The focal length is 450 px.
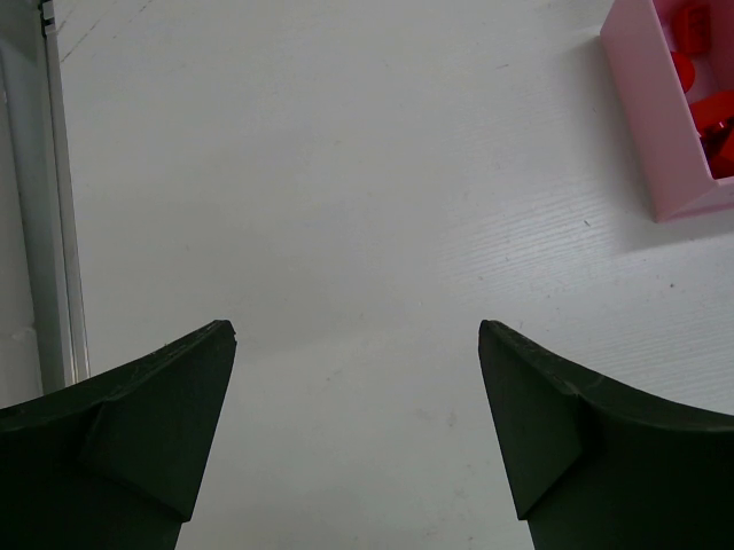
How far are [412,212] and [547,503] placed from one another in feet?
0.93

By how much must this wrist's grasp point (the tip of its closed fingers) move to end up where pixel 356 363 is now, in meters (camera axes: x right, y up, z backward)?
(-0.005, -0.046, -0.191)

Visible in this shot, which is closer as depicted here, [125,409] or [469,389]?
[125,409]

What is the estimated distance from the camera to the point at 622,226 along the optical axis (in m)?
0.33

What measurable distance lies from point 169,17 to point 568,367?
48.6 cm

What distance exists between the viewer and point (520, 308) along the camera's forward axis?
332mm

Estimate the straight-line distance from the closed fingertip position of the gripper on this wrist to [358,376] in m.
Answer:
0.20

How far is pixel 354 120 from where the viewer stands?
378mm

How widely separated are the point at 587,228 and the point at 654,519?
1.015ft

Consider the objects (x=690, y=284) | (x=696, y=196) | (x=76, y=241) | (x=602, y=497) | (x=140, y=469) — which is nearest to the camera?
(x=602, y=497)

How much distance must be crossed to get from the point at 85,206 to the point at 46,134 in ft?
0.48

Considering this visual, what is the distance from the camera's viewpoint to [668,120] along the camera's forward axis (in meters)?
0.29

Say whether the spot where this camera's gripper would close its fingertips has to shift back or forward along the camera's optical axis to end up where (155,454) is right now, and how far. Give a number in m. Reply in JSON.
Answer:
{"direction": "back", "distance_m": 0.052}

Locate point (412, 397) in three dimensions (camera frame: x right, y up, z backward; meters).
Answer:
(0.031, -0.085, -0.331)

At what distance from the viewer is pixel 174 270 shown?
37.5 cm

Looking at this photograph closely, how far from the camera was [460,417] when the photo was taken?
0.32m

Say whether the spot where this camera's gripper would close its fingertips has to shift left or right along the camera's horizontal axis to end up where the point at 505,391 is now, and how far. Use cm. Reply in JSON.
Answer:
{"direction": "right", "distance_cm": 4.2}

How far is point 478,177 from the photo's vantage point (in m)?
0.35

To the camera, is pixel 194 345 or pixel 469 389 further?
pixel 469 389

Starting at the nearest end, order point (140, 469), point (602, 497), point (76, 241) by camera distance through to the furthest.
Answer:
point (602, 497) < point (140, 469) < point (76, 241)

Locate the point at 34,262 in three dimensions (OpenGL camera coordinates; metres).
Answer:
(-0.346, 0.019, -0.458)

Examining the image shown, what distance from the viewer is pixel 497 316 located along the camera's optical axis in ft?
1.09

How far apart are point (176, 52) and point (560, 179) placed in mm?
363

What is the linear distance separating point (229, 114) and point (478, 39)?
224 millimetres

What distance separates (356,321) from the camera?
347 millimetres

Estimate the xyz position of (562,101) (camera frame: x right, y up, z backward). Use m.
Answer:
(0.154, 0.144, -0.356)
